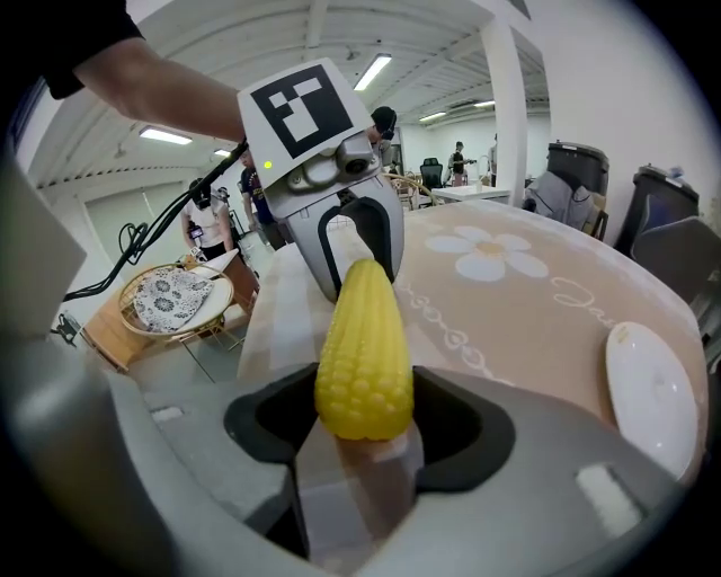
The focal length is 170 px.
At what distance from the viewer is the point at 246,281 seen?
121.8 cm

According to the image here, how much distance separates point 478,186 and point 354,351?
6.088 feet

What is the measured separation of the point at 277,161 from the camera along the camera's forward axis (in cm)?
9.7

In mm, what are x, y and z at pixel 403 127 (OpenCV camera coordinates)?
(1248, -5151, 4406)

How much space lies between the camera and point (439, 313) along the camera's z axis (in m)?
0.146

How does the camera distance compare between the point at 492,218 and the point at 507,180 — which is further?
the point at 507,180

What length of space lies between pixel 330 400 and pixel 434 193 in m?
1.897

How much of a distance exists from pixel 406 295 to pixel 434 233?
172mm

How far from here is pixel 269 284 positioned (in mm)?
233

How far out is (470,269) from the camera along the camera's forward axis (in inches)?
7.42

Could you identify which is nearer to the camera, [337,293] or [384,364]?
[384,364]

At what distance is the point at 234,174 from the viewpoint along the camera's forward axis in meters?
3.906

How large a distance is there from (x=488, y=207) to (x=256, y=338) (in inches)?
22.00

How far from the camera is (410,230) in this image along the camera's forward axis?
312mm

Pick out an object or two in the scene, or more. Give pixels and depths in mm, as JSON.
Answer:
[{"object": "corn cob", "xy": [364, 349], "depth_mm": 80}]

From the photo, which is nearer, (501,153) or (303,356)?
(303,356)

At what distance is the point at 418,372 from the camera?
0.079 meters

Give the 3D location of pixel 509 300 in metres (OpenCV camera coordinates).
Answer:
(0.144, 0.018, 0.140)
